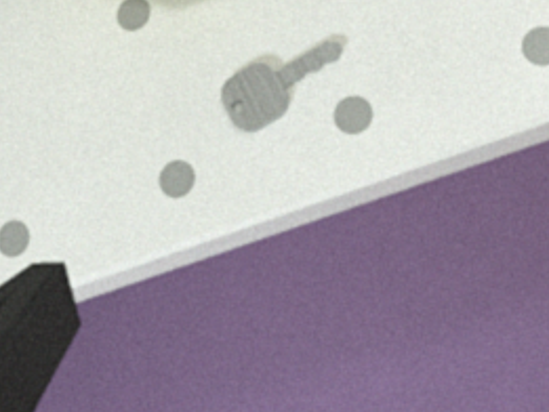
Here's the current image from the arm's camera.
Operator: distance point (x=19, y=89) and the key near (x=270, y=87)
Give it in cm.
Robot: 8.9
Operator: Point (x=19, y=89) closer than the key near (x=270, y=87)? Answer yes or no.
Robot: No
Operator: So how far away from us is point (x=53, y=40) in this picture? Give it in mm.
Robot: 229
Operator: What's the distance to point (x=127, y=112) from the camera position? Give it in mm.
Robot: 217
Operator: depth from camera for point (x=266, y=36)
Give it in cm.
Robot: 20.6
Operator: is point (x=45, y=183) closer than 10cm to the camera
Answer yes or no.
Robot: No
